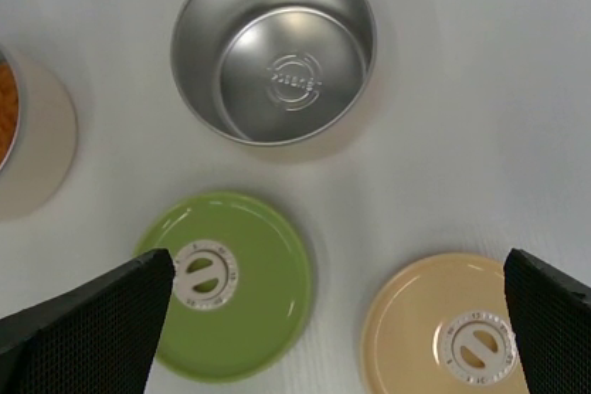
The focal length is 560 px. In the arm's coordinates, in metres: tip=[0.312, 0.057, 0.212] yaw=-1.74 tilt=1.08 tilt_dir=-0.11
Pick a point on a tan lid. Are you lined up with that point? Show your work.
Tan lid: pixel (442, 376)
Going straight down, the gripper lands at: (368, 281)
Error right in the picture ≈ 0.043 m
Error up in the picture ≈ -0.056 m
Picture right, in the arm's axes = (cos(yaw), sin(yaw)) = (cos(-1.74), sin(-1.74)) = (-0.168, -0.986)
Picture up, in the arm's axes = (-sin(yaw), cos(yaw)) = (0.986, -0.168)
Move = error right · picture right + error up · picture up = 0.043 · (-0.168, -0.986) + (-0.056) · (0.986, -0.168) = (-0.062, -0.033) m
New position = tip + move = (0.312, 0.057) + (-0.062, -0.033) = (0.250, 0.024) m
Length of the move = √((-0.062)² + (-0.033)²) = 0.070 m
Lined up (within 0.02 m)? 0.070 ≥ 0.02, so no
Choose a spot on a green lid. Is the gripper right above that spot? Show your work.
Green lid: pixel (238, 309)
Going straight down, the gripper lands at: (368, 281)
Error right in the picture ≈ -0.078 m
Error up in the picture ≈ -0.017 m
Picture right, in the arm's axes = (cos(yaw), sin(yaw)) = (cos(-1.74), sin(-1.74)) = (-0.168, -0.986)
Picture up, in the arm's axes = (-sin(yaw), cos(yaw)) = (0.986, -0.168)
Move = error right · picture right + error up · picture up = -0.078 · (-0.168, -0.986) + (-0.017) · (0.986, -0.168) = (-0.004, 0.080) m
New position = tip + move = (0.312, 0.057) + (-0.004, 0.080) = (0.308, 0.137) m
Length of the move = √((-0.004)² + 0.080²) = 0.080 m
Lined up (within 0.02 m)? 0.080 ≥ 0.02, so no
